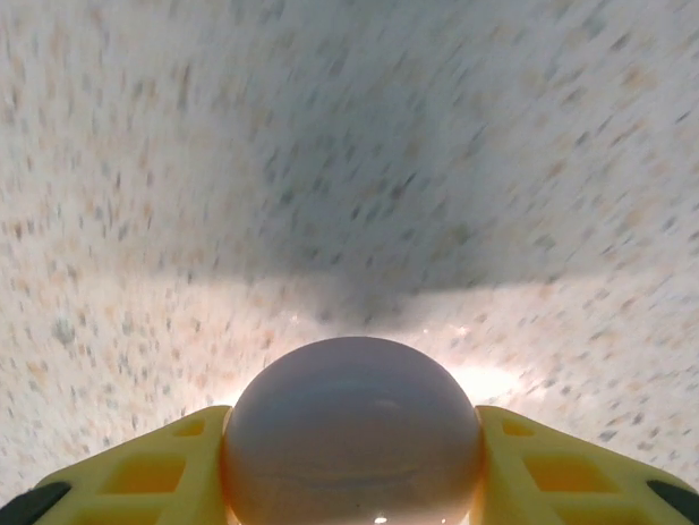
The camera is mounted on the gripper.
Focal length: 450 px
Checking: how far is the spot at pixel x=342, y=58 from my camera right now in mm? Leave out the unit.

109

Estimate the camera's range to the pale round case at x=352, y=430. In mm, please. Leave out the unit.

67

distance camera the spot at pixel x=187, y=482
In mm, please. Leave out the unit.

63

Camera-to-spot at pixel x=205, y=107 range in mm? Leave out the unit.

114

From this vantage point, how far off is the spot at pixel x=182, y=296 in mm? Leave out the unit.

130

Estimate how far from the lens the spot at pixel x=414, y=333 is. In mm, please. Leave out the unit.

128

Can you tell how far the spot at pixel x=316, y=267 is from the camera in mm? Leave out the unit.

124

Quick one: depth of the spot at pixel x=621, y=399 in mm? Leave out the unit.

129

